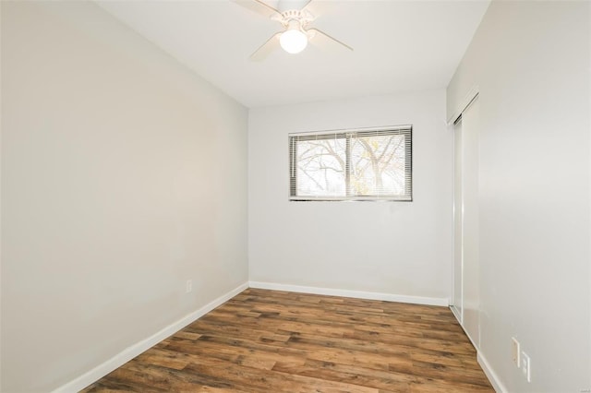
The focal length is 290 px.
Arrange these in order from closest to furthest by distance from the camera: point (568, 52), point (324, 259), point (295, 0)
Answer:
point (568, 52) < point (295, 0) < point (324, 259)

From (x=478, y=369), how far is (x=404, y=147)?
2383 millimetres

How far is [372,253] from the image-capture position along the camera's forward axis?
3.70 m

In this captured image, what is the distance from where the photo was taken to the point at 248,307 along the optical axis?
11.2 feet

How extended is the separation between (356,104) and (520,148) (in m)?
2.45

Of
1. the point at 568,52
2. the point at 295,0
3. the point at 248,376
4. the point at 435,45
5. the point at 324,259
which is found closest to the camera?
the point at 568,52

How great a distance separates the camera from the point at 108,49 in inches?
83.0

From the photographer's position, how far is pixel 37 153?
167cm

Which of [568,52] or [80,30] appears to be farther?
[80,30]

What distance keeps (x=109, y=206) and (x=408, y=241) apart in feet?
10.2

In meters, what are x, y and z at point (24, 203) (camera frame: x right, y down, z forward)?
(-1.49, 0.04, 1.61)

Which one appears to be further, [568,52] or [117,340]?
[117,340]

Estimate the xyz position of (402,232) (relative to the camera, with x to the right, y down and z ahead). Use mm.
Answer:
(1301, 434, 3590)

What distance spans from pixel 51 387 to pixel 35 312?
1.59ft

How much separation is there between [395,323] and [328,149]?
221 centimetres

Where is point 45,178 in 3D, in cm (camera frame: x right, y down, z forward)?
(-145, -10, 171)

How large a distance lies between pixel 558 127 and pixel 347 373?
6.29ft

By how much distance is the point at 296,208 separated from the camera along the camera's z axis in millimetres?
4016

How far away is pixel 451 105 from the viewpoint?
3.19 m

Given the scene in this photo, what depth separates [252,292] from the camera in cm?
396

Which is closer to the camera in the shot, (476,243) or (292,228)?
(476,243)

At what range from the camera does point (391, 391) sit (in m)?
1.90

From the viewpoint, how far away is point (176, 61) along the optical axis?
9.11 feet
